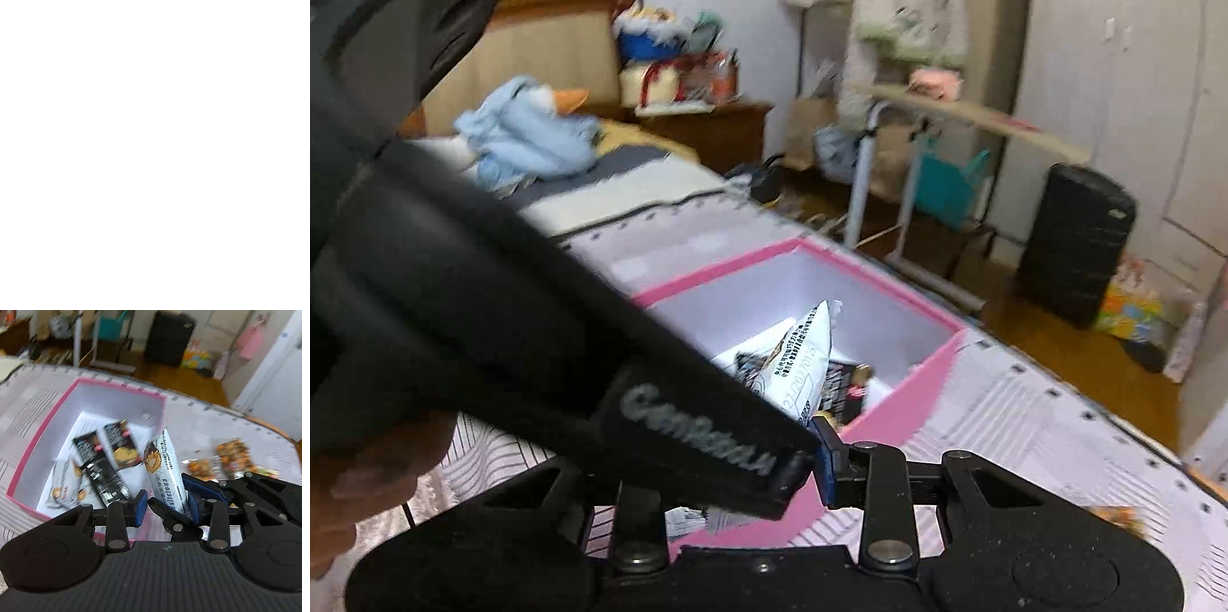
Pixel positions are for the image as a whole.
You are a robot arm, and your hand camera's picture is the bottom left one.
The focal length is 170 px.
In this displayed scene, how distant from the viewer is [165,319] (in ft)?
3.478

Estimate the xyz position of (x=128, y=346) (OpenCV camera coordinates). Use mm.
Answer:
(-260, -1149, 1469)

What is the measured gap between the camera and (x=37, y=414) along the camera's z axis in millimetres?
372

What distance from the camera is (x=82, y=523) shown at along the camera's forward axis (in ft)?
0.251

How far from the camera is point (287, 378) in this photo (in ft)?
3.109

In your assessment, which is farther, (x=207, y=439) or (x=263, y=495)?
(x=207, y=439)

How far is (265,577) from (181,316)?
63.54 inches

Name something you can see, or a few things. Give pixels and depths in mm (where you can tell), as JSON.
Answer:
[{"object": "white door", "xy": [292, 368], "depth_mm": 855}, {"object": "pale pack", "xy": [65, 489], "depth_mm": 268}, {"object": "white snack pack", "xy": [164, 472], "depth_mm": 152}, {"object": "striped bedcover", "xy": [13, 421]}, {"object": "pink box", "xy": [48, 430], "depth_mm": 278}, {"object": "black suitcase", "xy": [169, 338], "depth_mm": 1214}]

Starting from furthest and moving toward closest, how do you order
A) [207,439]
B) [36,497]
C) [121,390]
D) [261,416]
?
1. [261,416]
2. [207,439]
3. [121,390]
4. [36,497]

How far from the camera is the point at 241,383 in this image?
1223mm

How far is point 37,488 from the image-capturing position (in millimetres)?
272

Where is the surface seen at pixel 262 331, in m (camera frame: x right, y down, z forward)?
(0.879, -1.050, 0.885)

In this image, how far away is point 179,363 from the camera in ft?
4.794

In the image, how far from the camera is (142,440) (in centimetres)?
41.1

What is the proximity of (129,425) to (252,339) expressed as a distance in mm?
1316

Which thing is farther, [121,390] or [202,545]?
[121,390]

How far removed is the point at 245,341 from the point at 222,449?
1310 millimetres

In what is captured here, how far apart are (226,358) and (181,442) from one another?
60.33 inches
